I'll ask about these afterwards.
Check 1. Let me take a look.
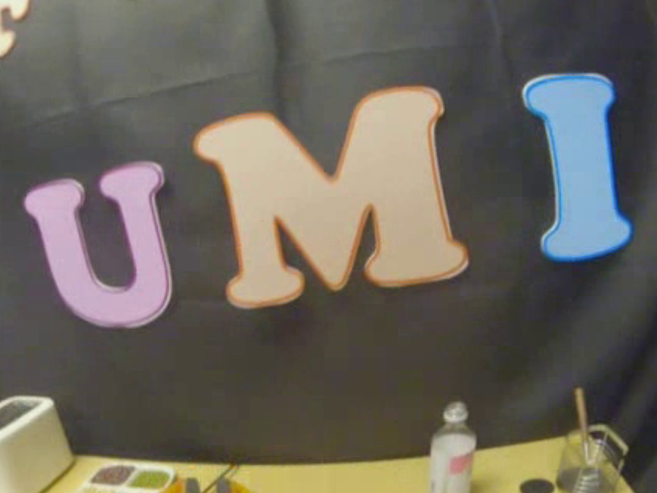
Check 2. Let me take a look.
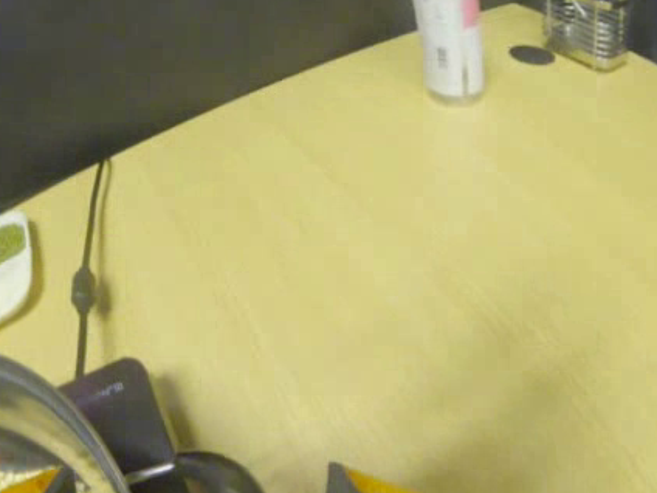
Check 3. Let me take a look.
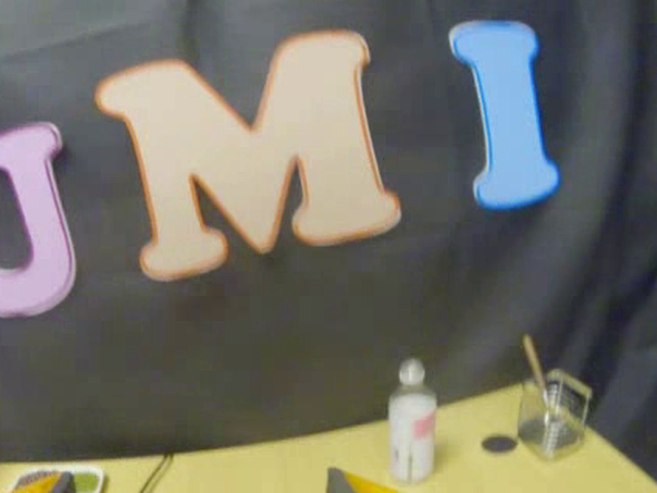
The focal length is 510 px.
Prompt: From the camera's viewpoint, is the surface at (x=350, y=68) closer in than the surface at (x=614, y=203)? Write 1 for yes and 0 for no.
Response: 1

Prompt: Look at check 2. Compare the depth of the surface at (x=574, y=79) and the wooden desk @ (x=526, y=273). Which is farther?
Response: Of the surface at (x=574, y=79) and the wooden desk @ (x=526, y=273), the more distant from the viewpoint is the surface at (x=574, y=79).

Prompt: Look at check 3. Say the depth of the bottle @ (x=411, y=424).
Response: The distance between the lens and the bottle @ (x=411, y=424) is 58.9 centimetres.

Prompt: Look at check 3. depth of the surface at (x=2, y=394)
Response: The z-distance from the camera to the surface at (x=2, y=394) is 63.1 centimetres.

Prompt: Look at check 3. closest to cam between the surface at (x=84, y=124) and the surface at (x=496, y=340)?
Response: Depth-wise, of the surface at (x=84, y=124) and the surface at (x=496, y=340), the nearer is the surface at (x=84, y=124).

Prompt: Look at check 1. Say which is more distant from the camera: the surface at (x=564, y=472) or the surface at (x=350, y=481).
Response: Of the pair the surface at (x=564, y=472) and the surface at (x=350, y=481), the one farther out is the surface at (x=350, y=481).

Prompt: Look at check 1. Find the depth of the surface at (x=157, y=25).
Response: The distance between the lens and the surface at (x=157, y=25) is 71.2 centimetres.

